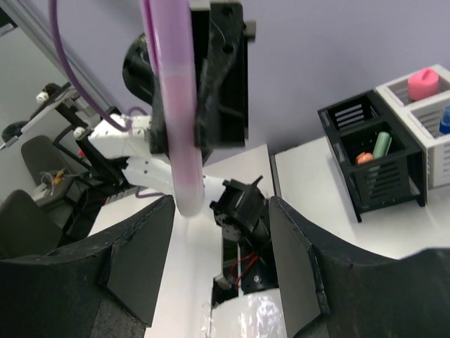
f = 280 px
Longest side of the organizer seen at (x=391, y=179) — how long? Answer in a sentence.
The maximum extent of the organizer seen at (x=391, y=179) is roughly 0.207 meters.
